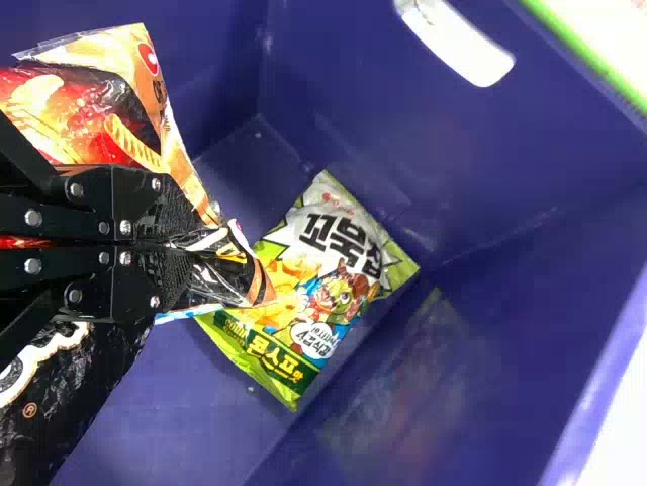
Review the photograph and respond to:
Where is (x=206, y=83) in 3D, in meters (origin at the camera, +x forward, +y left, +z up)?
(0.349, 0.107, 0.138)

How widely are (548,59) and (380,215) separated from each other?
227 mm

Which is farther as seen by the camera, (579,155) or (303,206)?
(303,206)

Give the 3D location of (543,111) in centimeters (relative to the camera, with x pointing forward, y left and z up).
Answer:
(23.7, -12.9, 7.7)

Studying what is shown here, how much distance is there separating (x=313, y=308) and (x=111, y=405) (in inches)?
7.83

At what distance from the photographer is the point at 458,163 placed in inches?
12.14

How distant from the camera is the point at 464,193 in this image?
0.33 metres

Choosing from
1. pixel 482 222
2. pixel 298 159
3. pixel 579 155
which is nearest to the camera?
pixel 579 155

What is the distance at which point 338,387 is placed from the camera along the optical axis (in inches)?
13.99

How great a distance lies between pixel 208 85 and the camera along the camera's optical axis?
0.35 metres

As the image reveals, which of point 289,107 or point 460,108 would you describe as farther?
point 289,107

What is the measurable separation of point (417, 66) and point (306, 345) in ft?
0.82

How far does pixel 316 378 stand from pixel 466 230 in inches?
7.78

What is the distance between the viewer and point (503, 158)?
0.912 feet

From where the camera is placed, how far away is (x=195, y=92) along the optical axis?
0.35 m

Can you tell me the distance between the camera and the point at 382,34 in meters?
0.27

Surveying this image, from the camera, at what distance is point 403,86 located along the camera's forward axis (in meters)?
0.29

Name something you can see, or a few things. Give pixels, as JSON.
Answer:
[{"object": "snack bag", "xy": [141, 90]}, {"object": "purple crate", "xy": [475, 295]}]
